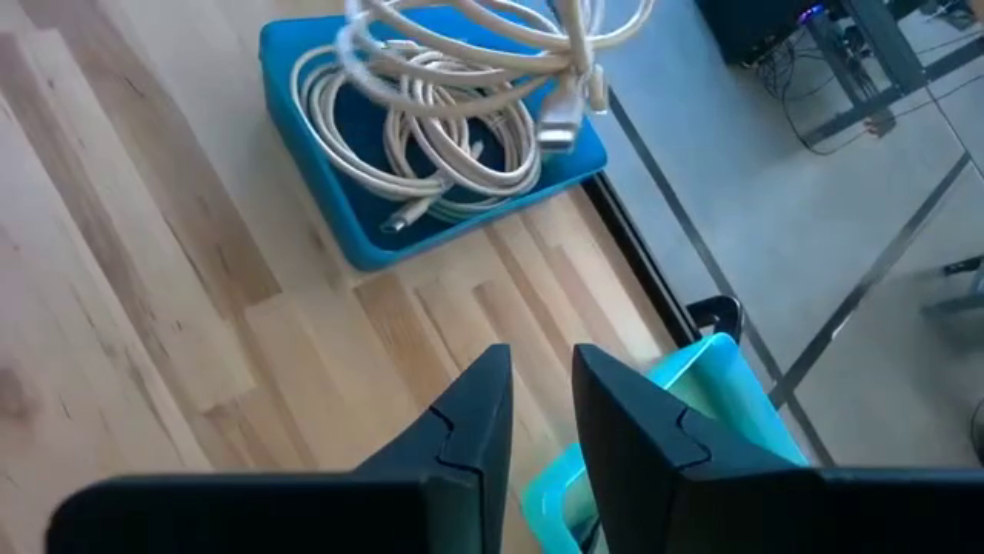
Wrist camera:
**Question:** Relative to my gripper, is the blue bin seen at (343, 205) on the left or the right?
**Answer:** left

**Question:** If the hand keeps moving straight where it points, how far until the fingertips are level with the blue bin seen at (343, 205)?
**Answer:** 233 mm

